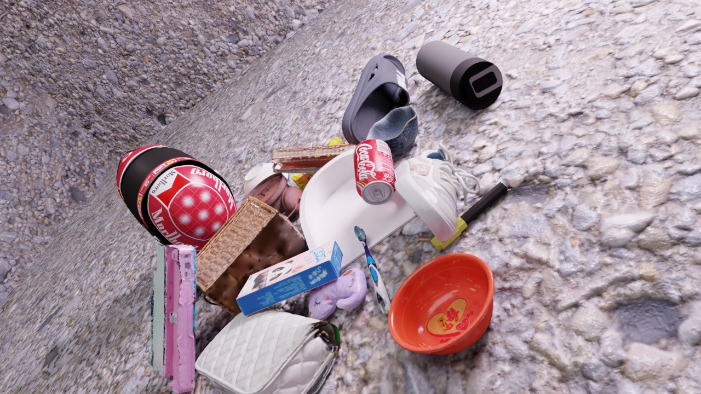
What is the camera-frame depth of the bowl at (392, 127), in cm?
94.3
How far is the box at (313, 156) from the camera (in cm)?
102.4
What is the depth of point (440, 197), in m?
0.65
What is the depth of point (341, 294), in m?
0.69
